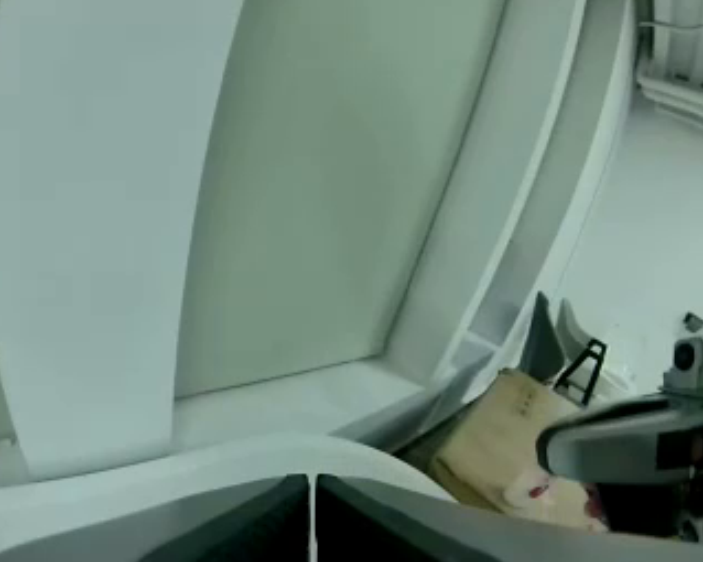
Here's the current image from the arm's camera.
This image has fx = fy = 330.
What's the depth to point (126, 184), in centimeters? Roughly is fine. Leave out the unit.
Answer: 26
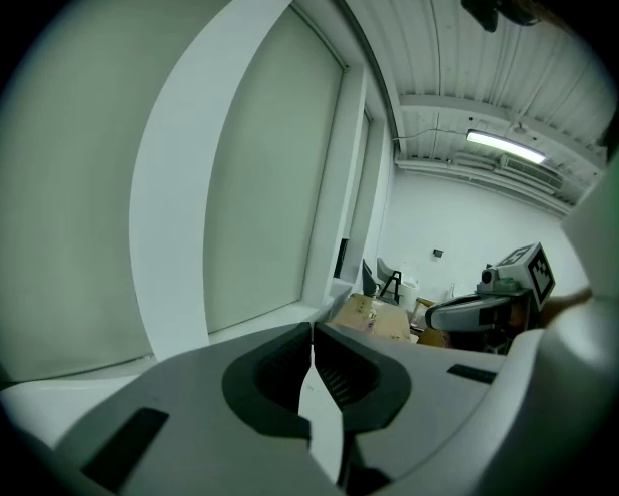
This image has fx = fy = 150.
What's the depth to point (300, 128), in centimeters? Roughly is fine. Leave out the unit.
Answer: 80
